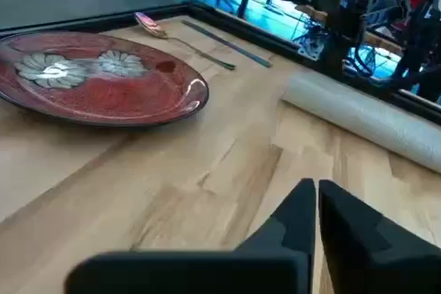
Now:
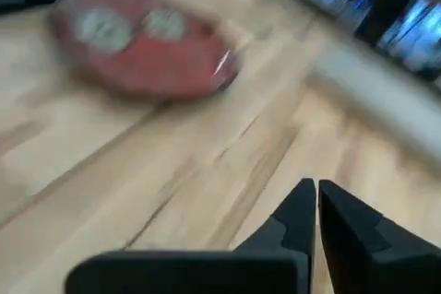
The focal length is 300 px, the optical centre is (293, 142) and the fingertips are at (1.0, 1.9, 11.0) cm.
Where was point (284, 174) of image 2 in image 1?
[277, 193]
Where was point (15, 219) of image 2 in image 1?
out of view
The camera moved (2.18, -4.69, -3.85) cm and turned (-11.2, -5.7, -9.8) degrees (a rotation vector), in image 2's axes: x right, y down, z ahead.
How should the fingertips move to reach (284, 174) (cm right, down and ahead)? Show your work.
Match in image 1: (277, 193)
Lens distortion: small
Corrected for the turn = (277, 193) rotated by (11.2, 5.7, 9.8) degrees = (303, 133)
Disparity in y = 133 - 174 = -41 px
Pixels from centre = 133 - 142 = -9 px
Depth = (focal length · move down - pixels from centre · move ahead) / disparity = (300 · (-4.69) - (-9) · (-3.85)) / (-41) = (-1407 - 34.65) / (-41) = -1441.65 / (-41) = 35.2 cm
Right of the camera = (x - centre x) · depth / focal length = (284 - 293) · 35.2 / 300 = -1.1 cm
Down from the camera = (y - centre y) · depth / focal length = (174 - 142) · 35.2 / 300 = 3.8 cm
From the fingertips = (right, down, depth) - fingertips = (-1.1, 3.8, 35.2) - (1.0, 1.9, 11.0) = (-2.1, 1.9, 24.2) cm
Would closing now pinch that exact spot? no
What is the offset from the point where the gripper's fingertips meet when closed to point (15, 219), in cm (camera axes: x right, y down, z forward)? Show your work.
Match in image 1: out of view, so can't triangulate
Estimated depth ≈ 23.6 cm
Right of the camera ≈ -22.2 cm
Down from the camera ≈ 6.2 cm
From the fingertips = (right, down, depth) - fingertips = (-22.2, 6.2, 23.6) - (1.0, 1.9, 11.0) = (-23.2, 4.3, 12.6) cm
Would closing now pinch that exact spot? no
